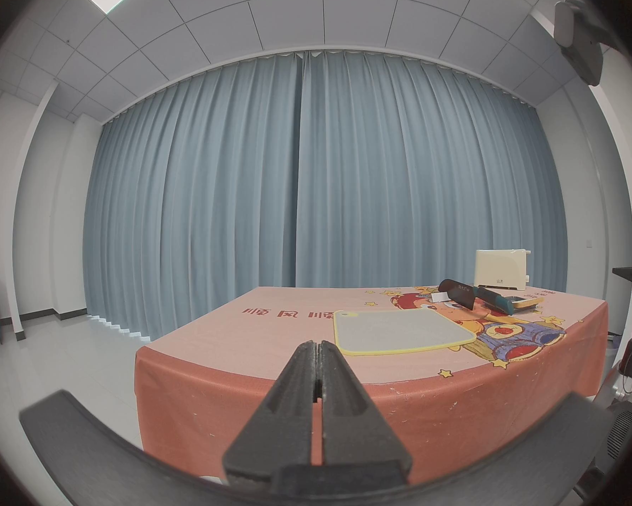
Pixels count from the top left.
[request] what depth is the point at [399, 366] at
Use a full sentence.
[reply] Measured from the camera, the point at [399, 366] is 21.2 centimeters away.
[request] Find the depth of the point at [336, 286]. Use a full sentence.
[reply] In this image, the depth of the point at [336, 286] is roughly 122.5 centimeters.
[request] Is the point at [295, 310] nearer to the point the photo was taken from than the point at [357, 159]? True or false?
[reply] True
[request] Let me check the distance from the point at [474, 230] to the point at [337, 239]. Use a full sentence.
[reply] The estimated distance from the point at [337, 239] to the point at [474, 230] is 110.0 centimeters.
